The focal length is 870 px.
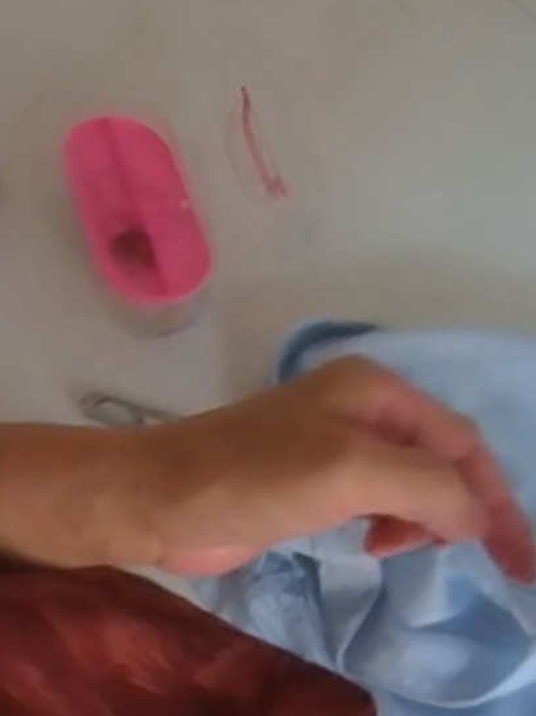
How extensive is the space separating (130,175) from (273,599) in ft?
0.902

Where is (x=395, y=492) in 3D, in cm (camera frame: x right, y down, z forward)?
(3.5, 3.8, 24.6)

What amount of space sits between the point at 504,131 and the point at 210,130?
260 mm

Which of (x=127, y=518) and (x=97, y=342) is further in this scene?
(x=97, y=342)

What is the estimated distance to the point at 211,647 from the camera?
0.994ft

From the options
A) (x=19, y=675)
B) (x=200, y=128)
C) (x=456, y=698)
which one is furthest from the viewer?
(x=200, y=128)

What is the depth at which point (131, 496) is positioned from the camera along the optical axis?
249mm

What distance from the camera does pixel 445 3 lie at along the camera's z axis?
715mm

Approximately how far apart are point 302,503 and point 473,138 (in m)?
0.512

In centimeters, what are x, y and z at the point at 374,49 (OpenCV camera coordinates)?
(8.3, -24.4, 70.9)

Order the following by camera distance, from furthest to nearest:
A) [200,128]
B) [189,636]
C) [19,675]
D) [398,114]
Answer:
[398,114], [200,128], [189,636], [19,675]

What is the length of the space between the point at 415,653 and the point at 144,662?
250mm

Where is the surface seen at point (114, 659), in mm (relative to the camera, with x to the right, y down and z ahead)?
(-49, 97, 273)

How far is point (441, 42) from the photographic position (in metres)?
0.708

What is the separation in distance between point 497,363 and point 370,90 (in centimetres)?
26.4

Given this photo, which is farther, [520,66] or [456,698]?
[520,66]

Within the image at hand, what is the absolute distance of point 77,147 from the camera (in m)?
0.543

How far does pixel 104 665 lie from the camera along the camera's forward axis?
26.9 cm

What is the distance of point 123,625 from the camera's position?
11.09 inches

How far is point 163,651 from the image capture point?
0.289 meters

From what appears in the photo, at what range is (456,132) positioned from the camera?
688 millimetres

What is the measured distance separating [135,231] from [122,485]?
302 mm

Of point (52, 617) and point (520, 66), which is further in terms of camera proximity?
point (520, 66)
